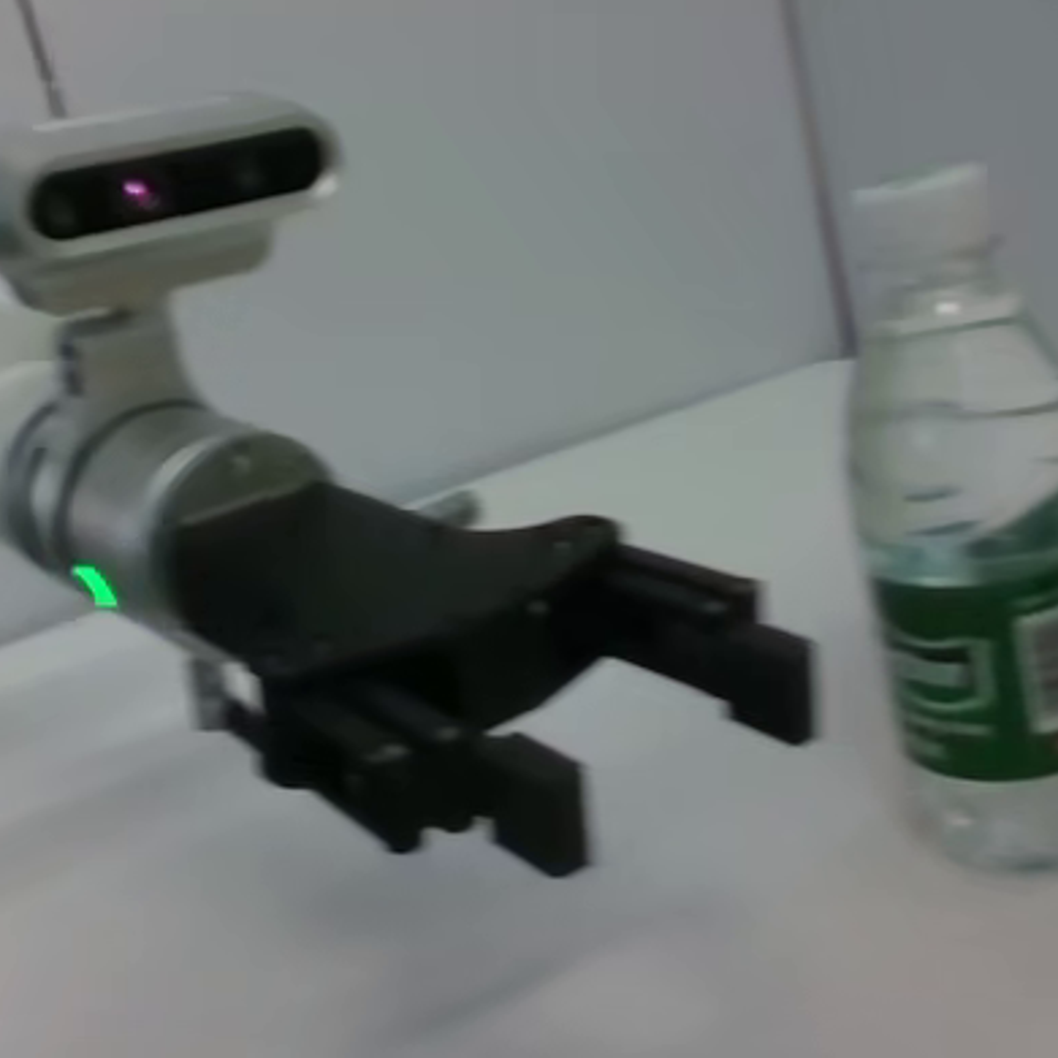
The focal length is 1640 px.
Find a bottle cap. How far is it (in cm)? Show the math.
Position in the image: (926, 218)
Edges: (857, 232), (989, 203)
Apparent size = √((989 - 857)² + (232 - 203)²) = 135 px
Physical size ≈ 3.1 cm
Distance = focal length · physical size / apparent size = 1640 · 3.1 / 135 = 37.7 cm
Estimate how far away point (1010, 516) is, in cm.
39.9
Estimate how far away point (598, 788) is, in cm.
52.9
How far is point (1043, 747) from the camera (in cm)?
41.0
